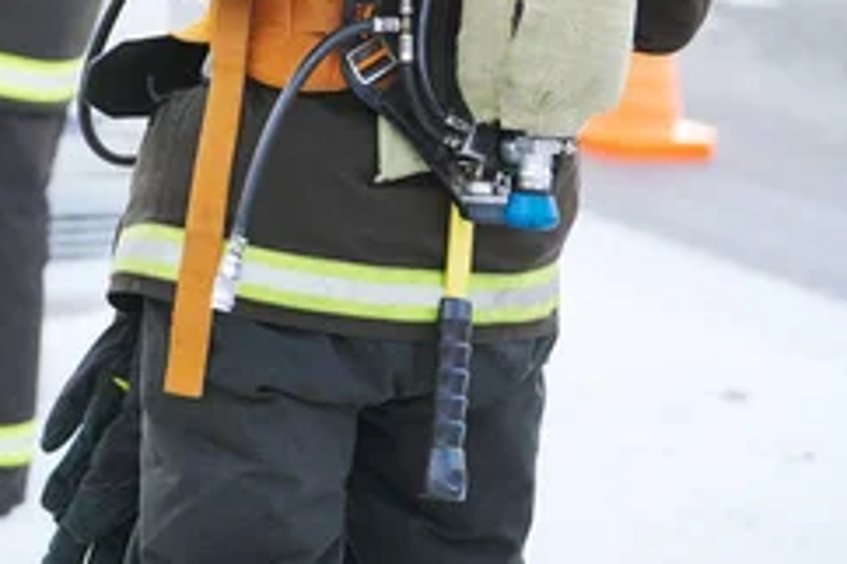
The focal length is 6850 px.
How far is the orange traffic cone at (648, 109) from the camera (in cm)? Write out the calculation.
Edges: (579, 139), (717, 139)
Actual span ~ 32.7 cm
Span in the image = 717 - 579 = 138 px
Distance = focal length * actual span / span in the image = 6850 * 32.7 / 138 = 1623.2 cm
